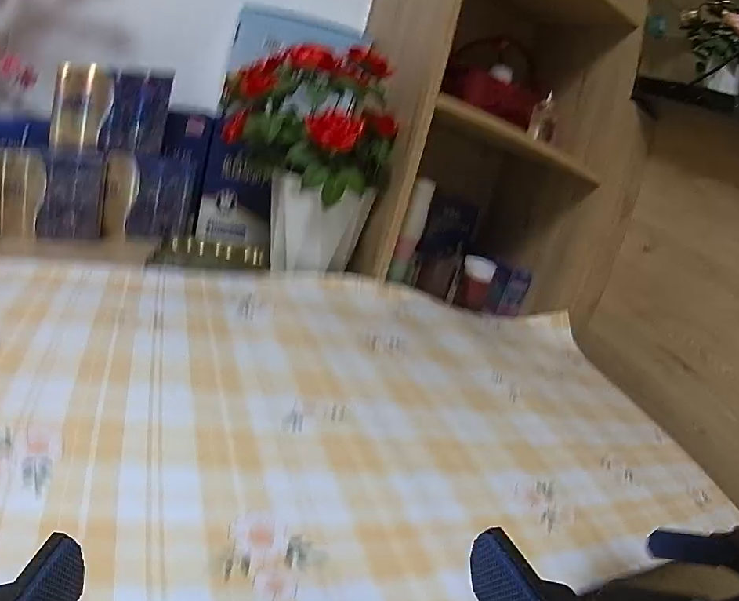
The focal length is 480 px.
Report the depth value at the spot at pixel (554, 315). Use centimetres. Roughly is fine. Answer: Close to 97 cm.
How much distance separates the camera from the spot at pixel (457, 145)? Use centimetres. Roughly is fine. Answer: That's 113 cm.
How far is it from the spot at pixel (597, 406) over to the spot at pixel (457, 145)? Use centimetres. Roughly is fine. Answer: ~69 cm
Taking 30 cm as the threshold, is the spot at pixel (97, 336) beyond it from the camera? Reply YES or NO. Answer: YES.
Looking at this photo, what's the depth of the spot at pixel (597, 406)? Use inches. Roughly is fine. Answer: The camera is 28 in from the spot at pixel (597, 406).
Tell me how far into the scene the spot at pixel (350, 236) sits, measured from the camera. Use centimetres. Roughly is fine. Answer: 80 cm from the camera.
